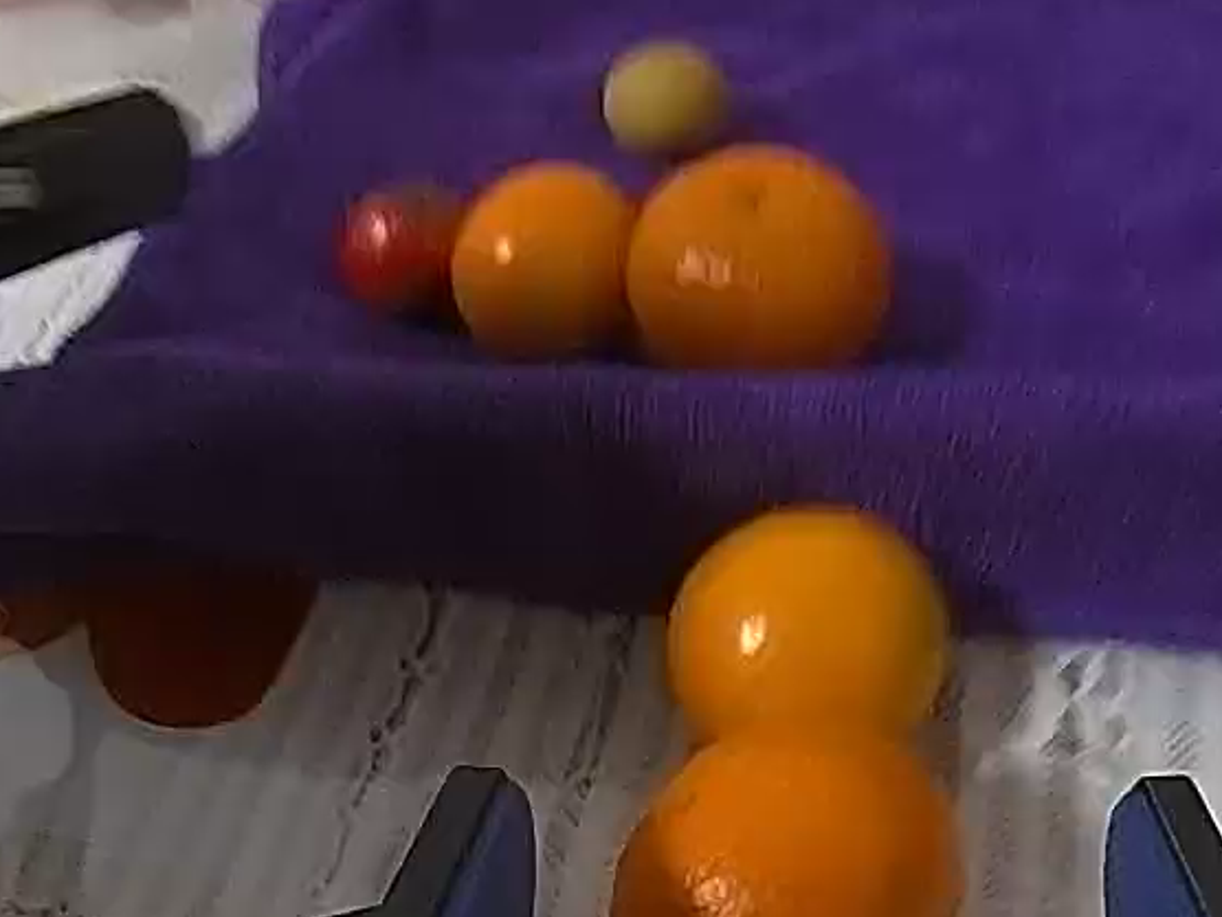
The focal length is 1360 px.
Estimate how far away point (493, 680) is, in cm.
19.0
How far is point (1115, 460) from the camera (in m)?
0.16
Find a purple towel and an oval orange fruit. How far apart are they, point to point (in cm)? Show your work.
Purple towel: pixel (1161, 117), depth ≈ 27.2 cm
Oval orange fruit: pixel (783, 902), depth ≈ 12.4 cm
Offset across the image ≈ 13.7 cm
Depth offset = 27.2 - 12.4 = 14.8 cm
Distance = √(offset across the image² + depth offset²) = √(13.7² + 14.8²) = 20.2 cm
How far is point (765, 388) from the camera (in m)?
0.17
